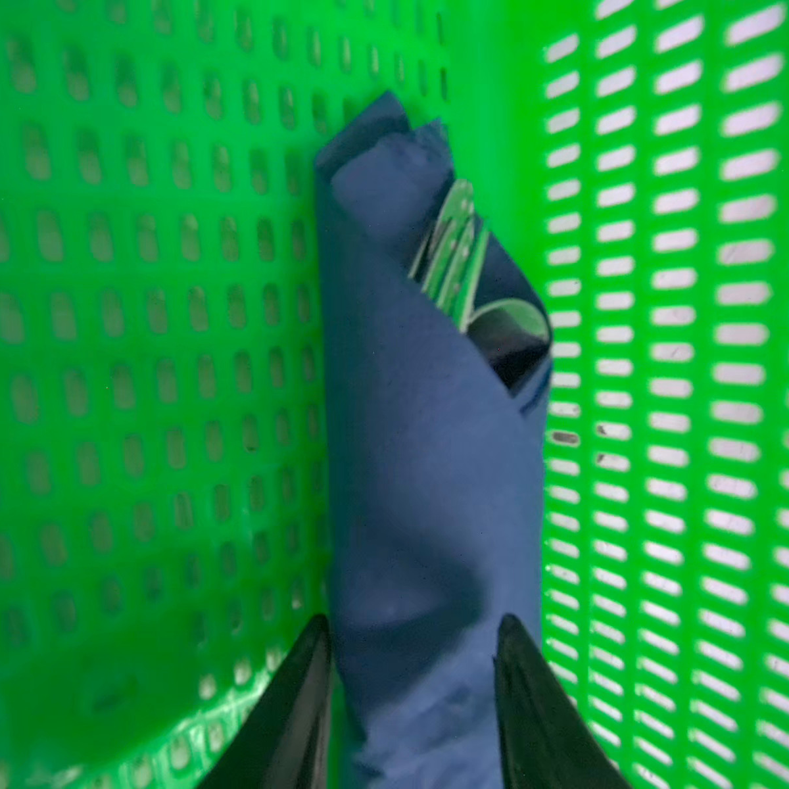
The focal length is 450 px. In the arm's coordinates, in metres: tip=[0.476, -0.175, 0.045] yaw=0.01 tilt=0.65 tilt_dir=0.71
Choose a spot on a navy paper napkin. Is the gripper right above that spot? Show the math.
Navy paper napkin: at (436, 464)
Where the gripper would land: (414, 646)
Offset right in the picture ≈ -0.001 m
Offset up in the picture ≈ 0.038 m
Picture right, in the arm's axes = (cos(yaw), sin(yaw)) = (cos(0.01), sin(0.01)) = (1.000, 0.010)
Picture up, in the arm's axes = (-sin(yaw), cos(yaw)) = (-0.010, 1.000)
Move = offset right * picture right + offset up * picture up = -0.001 * (1.000, 0.010) + 0.038 * (-0.010, 1.000) = (-0.001, 0.038) m
Goal = tip + move = (0.476, -0.175) + (-0.001, 0.038) = (0.475, -0.137) m
Length of the move = sqrt((-0.001)^2 + 0.038^2) = 0.038 m
Lined up (within 0.02 m)? 0.038 >= 0.02, so no
